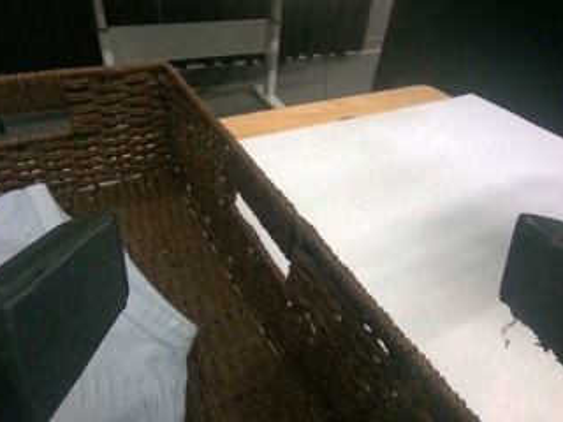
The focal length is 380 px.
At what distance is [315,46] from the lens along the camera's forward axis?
2479 millimetres

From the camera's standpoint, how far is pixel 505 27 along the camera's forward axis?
1.053 m

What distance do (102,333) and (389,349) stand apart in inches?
4.26

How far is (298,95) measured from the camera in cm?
207.6

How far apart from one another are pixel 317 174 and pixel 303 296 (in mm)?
250

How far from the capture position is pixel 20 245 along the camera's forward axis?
242mm

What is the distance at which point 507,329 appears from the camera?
298 mm

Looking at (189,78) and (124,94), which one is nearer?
(124,94)

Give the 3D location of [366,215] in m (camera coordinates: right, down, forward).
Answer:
(0.086, 0.004, 0.387)

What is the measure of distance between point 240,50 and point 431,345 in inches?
68.77

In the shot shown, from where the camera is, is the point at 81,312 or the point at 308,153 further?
the point at 308,153

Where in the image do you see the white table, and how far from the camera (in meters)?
(431, 194), 0.426 meters

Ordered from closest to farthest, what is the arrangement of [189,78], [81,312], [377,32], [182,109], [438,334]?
[81,312] → [438,334] → [182,109] → [189,78] → [377,32]

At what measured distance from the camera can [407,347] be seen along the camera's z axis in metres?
0.140

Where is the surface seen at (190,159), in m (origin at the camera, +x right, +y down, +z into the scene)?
(-0.078, -0.045, 0.328)

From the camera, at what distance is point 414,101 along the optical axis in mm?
669

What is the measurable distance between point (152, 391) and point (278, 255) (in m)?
0.165

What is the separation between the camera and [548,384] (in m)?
0.266
